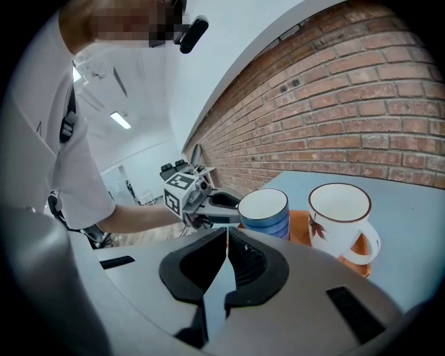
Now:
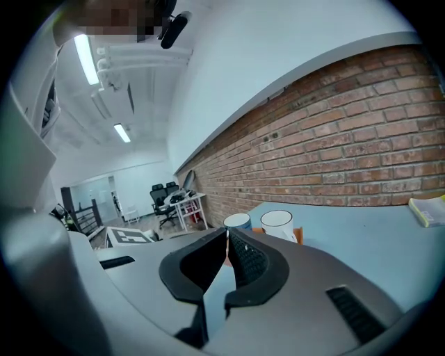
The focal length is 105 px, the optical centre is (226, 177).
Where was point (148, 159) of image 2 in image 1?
[153, 141]
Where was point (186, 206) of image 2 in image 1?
hidden
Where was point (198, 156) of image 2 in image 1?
[202, 126]
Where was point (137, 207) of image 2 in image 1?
[151, 190]
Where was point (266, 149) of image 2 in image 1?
[285, 102]
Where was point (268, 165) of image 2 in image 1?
[289, 124]
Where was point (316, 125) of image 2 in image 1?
[350, 69]
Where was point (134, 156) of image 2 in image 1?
[138, 141]
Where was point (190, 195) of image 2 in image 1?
[198, 171]
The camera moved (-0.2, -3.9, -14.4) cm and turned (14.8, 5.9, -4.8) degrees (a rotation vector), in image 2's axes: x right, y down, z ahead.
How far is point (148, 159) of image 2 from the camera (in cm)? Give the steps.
Match in image 1: (153, 141)
Lens distortion: too large to triangulate
Depth by eye ≈ 359.5 cm
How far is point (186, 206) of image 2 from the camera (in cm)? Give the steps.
Match in image 1: hidden, so can't triangulate
Depth by eye ≈ 162.4 cm
